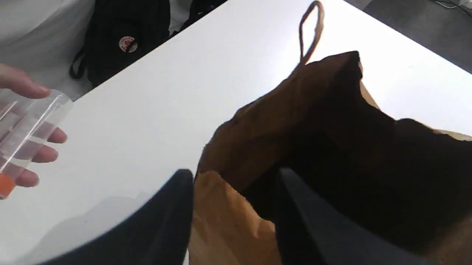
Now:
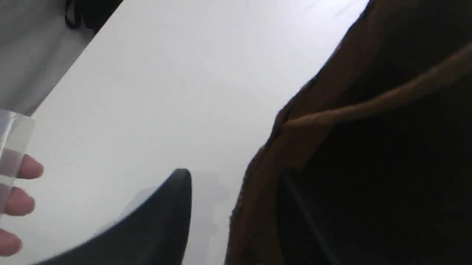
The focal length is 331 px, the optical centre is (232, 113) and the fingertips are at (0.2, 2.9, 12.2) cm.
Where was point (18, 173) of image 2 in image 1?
[49, 137]
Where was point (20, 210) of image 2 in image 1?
[46, 157]
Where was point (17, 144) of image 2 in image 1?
[54, 119]
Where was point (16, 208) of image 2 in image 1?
[44, 155]
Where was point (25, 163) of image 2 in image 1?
[56, 132]
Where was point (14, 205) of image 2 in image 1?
[43, 153]
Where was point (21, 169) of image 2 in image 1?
[52, 136]
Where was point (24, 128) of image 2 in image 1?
[61, 110]
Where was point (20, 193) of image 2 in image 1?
[49, 148]
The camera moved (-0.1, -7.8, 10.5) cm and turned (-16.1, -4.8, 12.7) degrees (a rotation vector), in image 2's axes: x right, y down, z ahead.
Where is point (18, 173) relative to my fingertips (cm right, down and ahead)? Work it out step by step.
Match in image 1: (49, 137)
Lens distortion: small
Corrected for the turn = (49, 137) rotated by (16.1, 4.8, -12.7) degrees = (82, 80)
Shift in y = 80 − 173 = -93 px
Pixels from centre = 80 − 113 = -33 px
Depth = (focal length × move down − pixels from centre × move ahead) / shift = (331 × (-7.8) − (-33) × 10.5) / (-93) = (-2581.8 − (-346.5)) / (-93) = -2235.3 / (-93) = 24.0 cm
Right of the camera ≈ -15.3 cm
Down from the camera ≈ 4.3 cm
Offset = (right, down, depth) − fingertips = (-15.3, 4.3, 24.0) − (0.2, 2.9, 12.2) = (-15.5, 1.4, 11.8) cm
Is that point where the fingertips would close? no
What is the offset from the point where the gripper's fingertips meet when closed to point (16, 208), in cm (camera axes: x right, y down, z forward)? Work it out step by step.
Match in image 1: (44, 155)
Lens distortion: small
Corrected for the turn = (44, 155) rotated by (16.1, 4.8, -12.7) degrees = (84, 98)
Shift in y = 98 − 208 = -110 px
Pixels from centre = 98 − 113 = -15 px
Depth = (focal length × move down − pixels from centre × move ahead) / shift = (331 × (-7.8) − (-15) × 10.5) / (-110) = (-2581.8 − (-157.5)) / (-110) = -2424.3 / (-110) = 22.0 cm
Right of the camera ≈ -14.2 cm
Down from the camera ≈ 6.3 cm
Offset = (right, down, depth) − fingertips = (-14.2, 6.3, 22.0) − (0.2, 2.9, 12.2) = (-14.4, 3.4, 9.8) cm
Is that point where the fingertips would close? no
